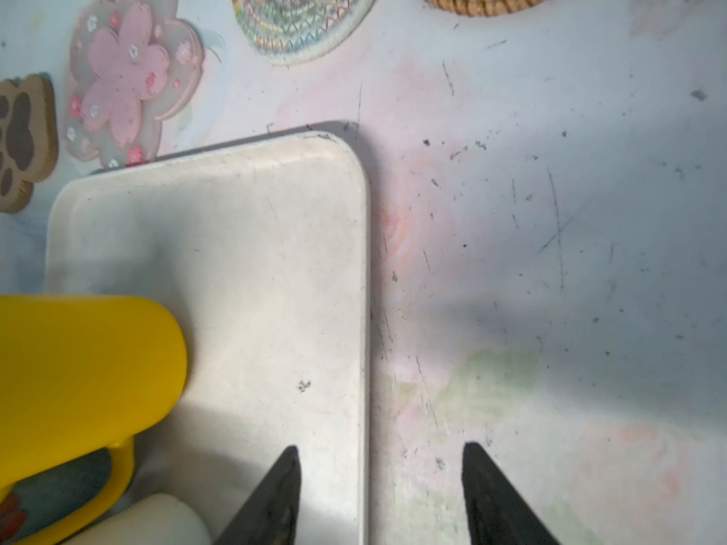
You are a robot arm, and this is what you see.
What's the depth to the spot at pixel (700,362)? approx. 0.110 m
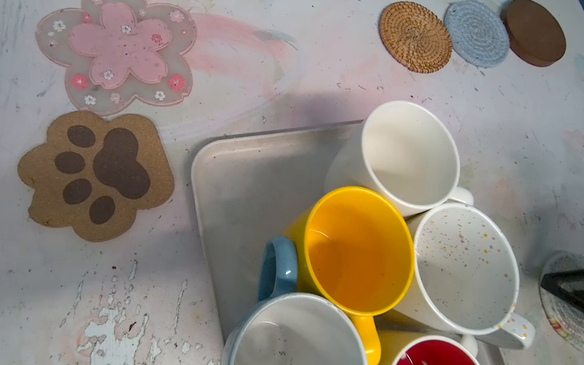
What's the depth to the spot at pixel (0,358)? approx. 0.189 m
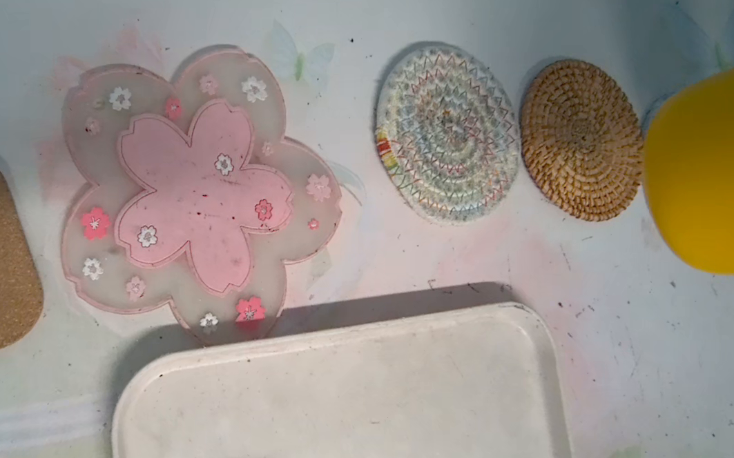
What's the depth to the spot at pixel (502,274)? approx. 0.335 m
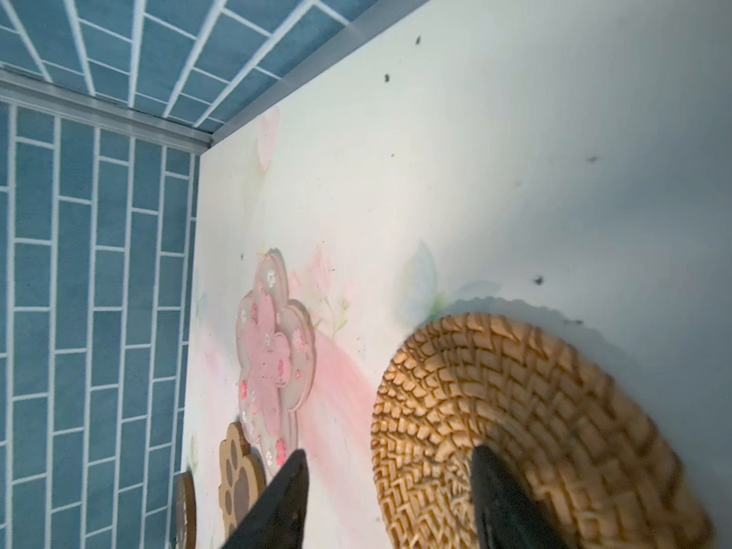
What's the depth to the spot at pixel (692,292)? approx. 0.062 m
